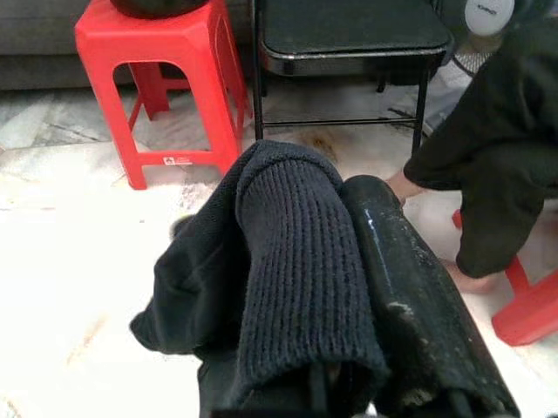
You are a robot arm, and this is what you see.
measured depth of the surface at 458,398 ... 6.6 cm.
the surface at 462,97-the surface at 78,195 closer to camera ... The surface at 462,97.
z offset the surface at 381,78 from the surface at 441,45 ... 53.7 cm.
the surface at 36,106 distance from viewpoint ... 124.9 cm.
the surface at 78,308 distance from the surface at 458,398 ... 93.2 cm.
